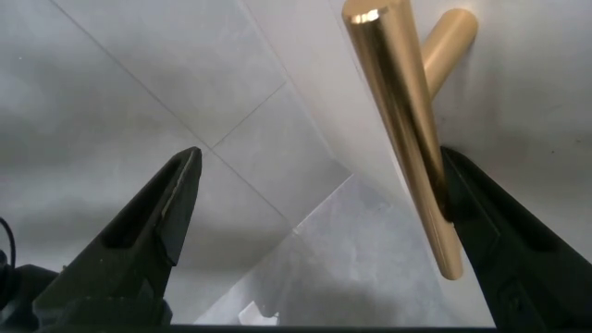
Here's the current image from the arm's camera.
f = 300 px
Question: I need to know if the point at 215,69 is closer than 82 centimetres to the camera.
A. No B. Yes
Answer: B. Yes

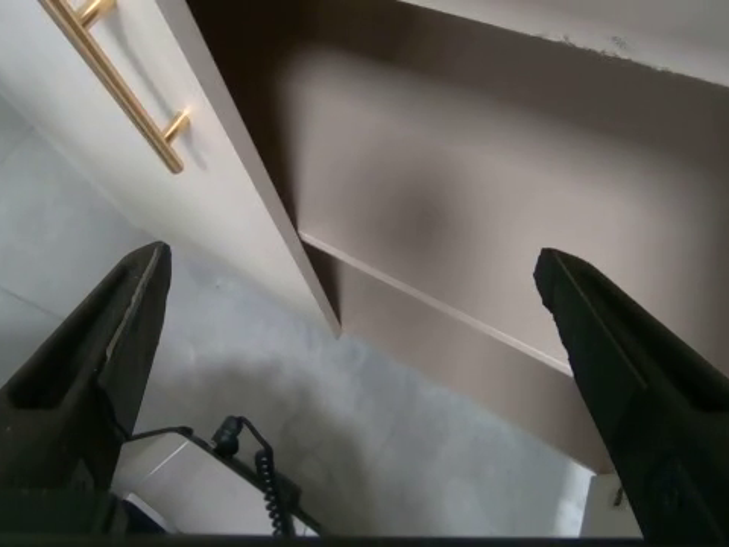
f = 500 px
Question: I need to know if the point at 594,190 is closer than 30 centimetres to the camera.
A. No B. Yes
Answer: A. No

